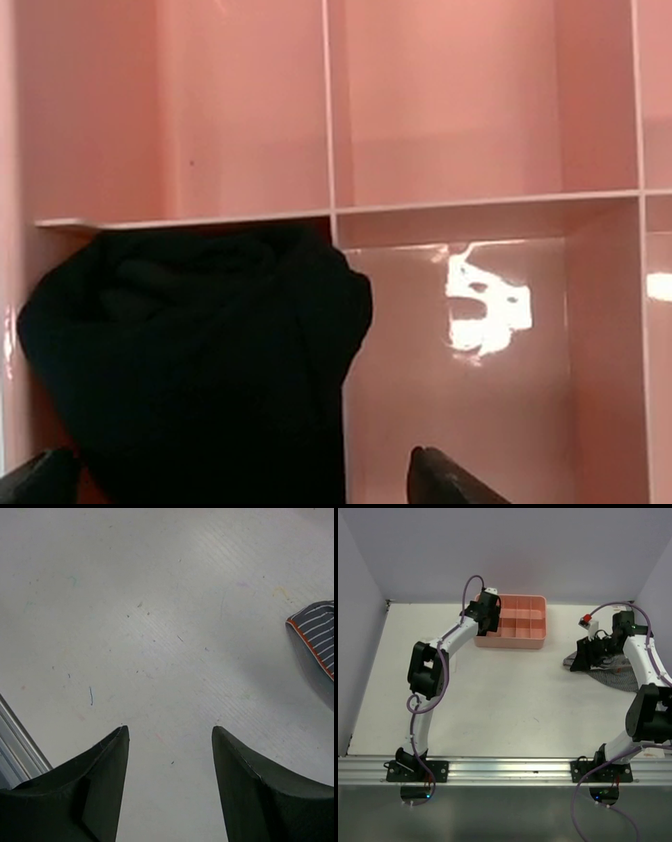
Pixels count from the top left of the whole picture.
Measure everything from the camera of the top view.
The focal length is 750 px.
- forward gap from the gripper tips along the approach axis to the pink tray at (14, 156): 4.4 centimetres
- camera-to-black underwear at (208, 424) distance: 14.4 centimetres
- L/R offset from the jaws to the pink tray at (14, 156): left by 4.5 centimetres
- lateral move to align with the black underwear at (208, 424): left by 0.7 centimetres
